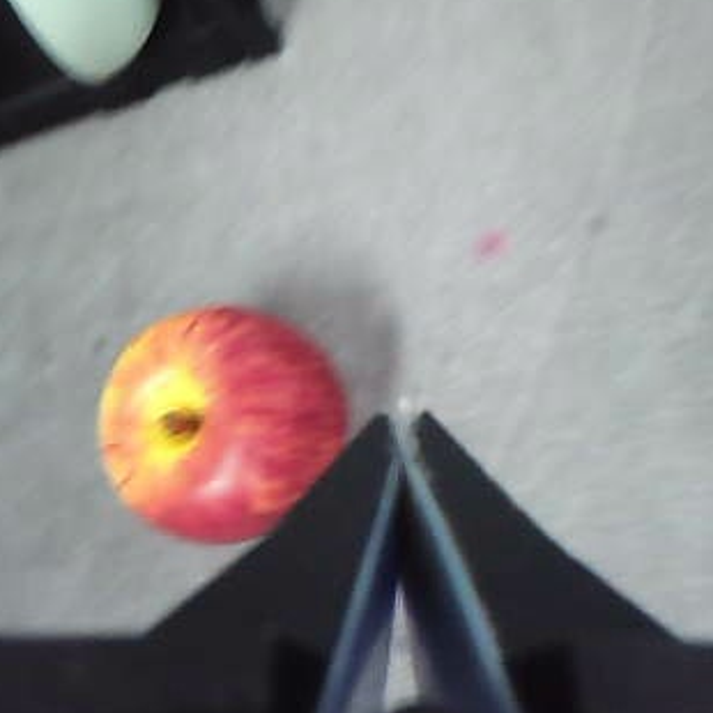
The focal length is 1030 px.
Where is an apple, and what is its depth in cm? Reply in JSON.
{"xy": [221, 415], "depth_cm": 30.1}
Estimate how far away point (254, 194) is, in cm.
40.3
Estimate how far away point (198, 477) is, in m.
0.301
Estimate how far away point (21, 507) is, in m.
0.394
